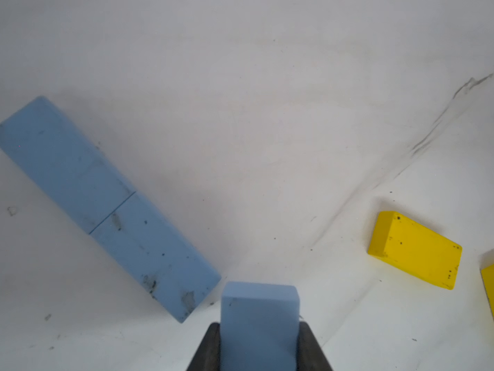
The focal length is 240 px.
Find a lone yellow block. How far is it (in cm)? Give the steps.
Location: (416, 250)
Edges: (374, 228), (457, 269)
Span in the image = sqrt((457 - 374)**2 + (269 - 228)**2) = 93 px
Physical span ~ 6.2 cm
Depth = focal length * physical span / span in the image = 240 * 6.2 / 93 = 16.0 cm
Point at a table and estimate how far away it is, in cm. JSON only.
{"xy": [253, 90], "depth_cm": 15.0}
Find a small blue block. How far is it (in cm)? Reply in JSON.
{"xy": [259, 326], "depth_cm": 8.0}
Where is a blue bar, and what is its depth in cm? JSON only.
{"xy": [100, 206], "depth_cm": 11.2}
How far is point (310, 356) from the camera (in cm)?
7.4
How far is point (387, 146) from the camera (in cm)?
17.1
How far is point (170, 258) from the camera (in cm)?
11.7
